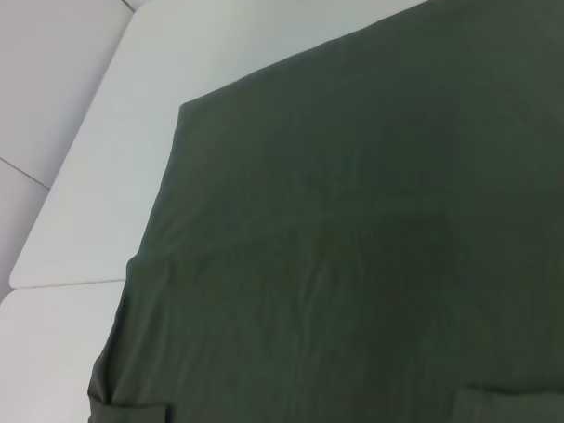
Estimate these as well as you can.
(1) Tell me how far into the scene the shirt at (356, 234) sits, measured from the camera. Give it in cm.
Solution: About 48.9 cm from the camera.
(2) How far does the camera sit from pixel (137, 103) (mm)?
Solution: Close to 898 mm.
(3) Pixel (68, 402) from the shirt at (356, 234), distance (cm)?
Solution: My estimate is 36.7 cm.
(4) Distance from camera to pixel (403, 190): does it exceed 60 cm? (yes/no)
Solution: No.
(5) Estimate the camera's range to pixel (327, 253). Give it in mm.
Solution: Pixel (327, 253) sits about 497 mm away.
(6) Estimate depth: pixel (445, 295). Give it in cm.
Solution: Pixel (445, 295) sits about 41.0 cm away.
